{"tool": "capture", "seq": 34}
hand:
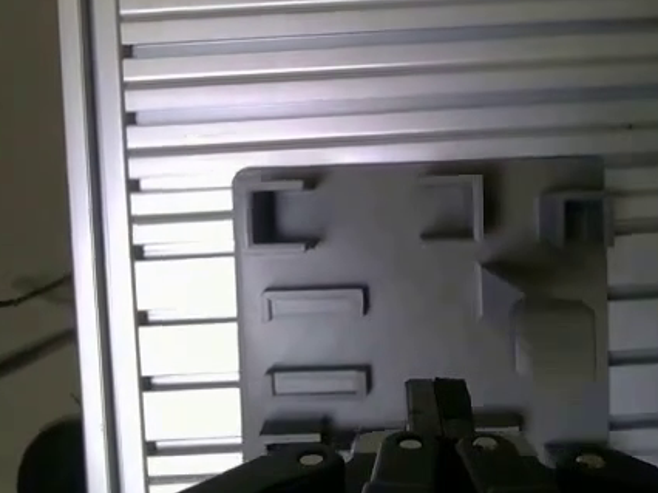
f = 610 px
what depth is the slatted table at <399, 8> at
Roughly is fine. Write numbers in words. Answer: three hundred forty-nine millimetres
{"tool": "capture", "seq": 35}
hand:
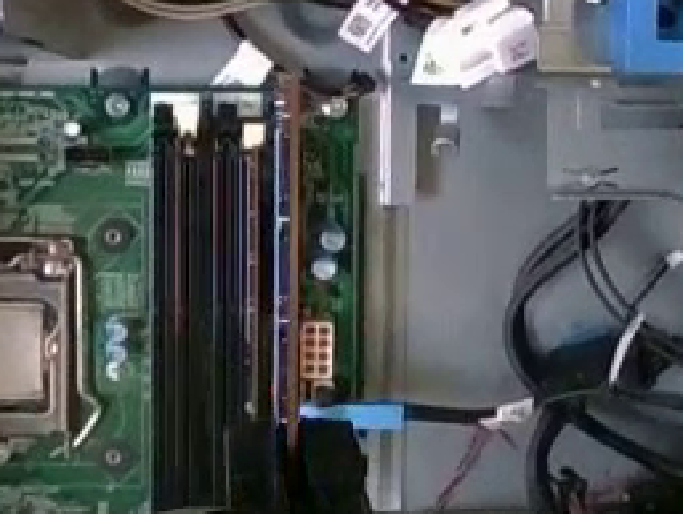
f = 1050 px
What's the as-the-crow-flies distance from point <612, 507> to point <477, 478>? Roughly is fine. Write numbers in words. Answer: forty-six millimetres
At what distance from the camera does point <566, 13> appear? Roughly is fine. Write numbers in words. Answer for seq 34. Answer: three hundred forty millimetres
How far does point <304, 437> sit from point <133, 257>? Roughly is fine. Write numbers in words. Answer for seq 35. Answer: two hundred one millimetres
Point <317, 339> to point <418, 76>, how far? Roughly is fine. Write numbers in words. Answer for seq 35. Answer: one hundred twenty-one millimetres
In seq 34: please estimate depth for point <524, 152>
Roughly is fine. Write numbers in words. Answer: three hundred forty-nine millimetres
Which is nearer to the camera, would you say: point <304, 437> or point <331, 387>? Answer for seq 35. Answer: point <304, 437>
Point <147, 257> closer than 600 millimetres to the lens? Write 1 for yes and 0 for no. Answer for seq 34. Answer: 1
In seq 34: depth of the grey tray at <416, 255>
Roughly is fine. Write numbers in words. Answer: three hundred fifty-one millimetres
